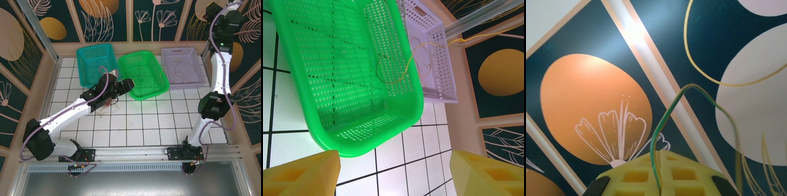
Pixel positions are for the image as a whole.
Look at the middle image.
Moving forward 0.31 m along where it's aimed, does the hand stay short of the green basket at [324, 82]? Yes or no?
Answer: No
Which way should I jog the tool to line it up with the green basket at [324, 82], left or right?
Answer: Left
